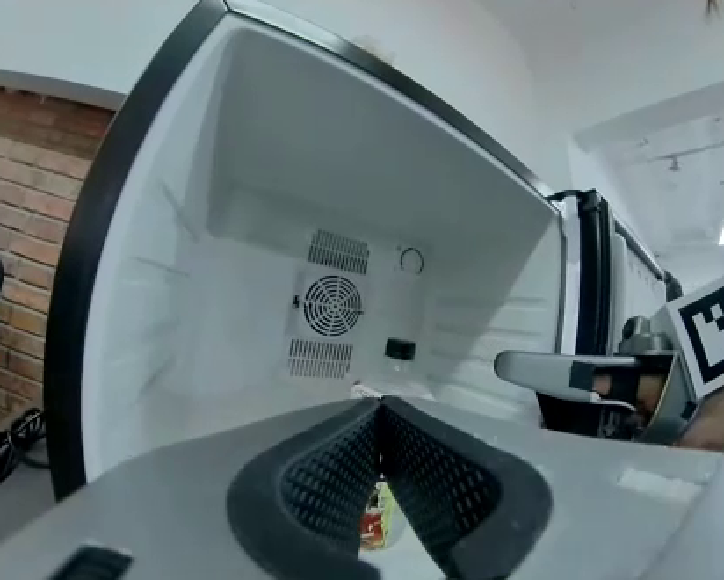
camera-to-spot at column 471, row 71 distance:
935 mm
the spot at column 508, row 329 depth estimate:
312 mm
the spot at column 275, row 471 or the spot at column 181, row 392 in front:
the spot at column 275, row 471
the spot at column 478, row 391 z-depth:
336 mm
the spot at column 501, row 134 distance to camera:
1004 mm
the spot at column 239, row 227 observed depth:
315 mm
